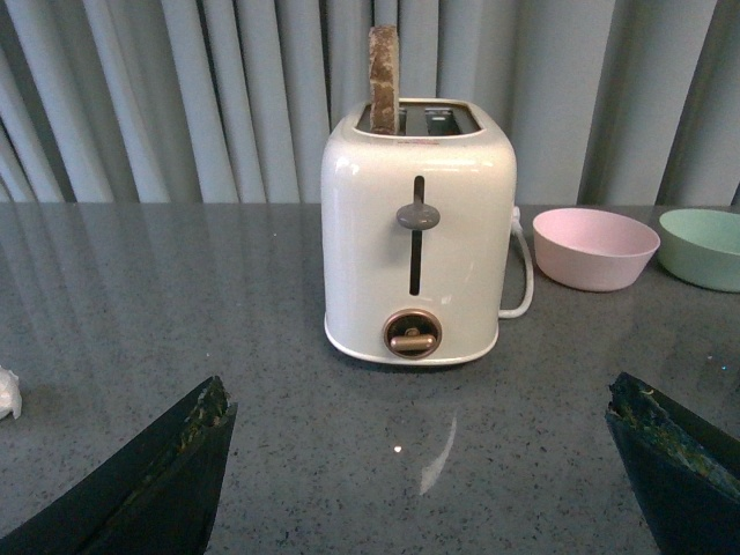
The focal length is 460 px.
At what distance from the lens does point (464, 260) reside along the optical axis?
0.885ft

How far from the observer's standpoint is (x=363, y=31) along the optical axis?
1.769 ft

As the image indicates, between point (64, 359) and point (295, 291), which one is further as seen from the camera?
point (295, 291)

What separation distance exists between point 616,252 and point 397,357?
0.309 m

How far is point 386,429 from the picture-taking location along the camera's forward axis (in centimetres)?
28.8

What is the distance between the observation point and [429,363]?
299 mm

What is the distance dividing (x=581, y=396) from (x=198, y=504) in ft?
0.948

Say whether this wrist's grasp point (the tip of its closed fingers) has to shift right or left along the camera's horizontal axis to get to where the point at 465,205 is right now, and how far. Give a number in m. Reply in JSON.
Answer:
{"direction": "right", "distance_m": 0.044}

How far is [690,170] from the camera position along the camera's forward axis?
626 mm

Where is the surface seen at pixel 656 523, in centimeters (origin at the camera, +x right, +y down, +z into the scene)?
(5.4, 4.5, 8.6)

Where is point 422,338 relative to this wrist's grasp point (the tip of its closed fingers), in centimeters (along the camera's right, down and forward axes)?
(2.3, 1.1, 18.1)

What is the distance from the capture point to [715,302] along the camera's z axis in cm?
42.1

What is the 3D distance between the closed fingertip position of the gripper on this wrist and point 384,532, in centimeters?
16.3

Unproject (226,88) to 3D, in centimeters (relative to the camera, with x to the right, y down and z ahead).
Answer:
(-18.0, -24.5, 57.4)

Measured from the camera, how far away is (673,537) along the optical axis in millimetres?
82

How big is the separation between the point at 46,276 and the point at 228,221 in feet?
0.688

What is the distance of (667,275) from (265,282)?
0.405 metres

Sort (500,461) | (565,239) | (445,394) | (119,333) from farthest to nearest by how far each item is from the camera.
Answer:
(565,239)
(119,333)
(445,394)
(500,461)

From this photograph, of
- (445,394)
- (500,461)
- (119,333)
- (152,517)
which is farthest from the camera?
(119,333)

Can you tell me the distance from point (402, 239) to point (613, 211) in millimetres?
490

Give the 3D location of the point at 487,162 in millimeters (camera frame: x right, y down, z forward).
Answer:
(64, -67, 252)

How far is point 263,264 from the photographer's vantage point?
0.491 meters

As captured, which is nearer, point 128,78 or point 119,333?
point 119,333

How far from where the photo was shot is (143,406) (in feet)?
1.000

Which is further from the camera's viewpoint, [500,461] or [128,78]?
[128,78]

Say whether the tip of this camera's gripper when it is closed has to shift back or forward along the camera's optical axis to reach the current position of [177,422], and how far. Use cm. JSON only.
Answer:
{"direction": "back", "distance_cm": 2.1}

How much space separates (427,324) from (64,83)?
58.0 centimetres
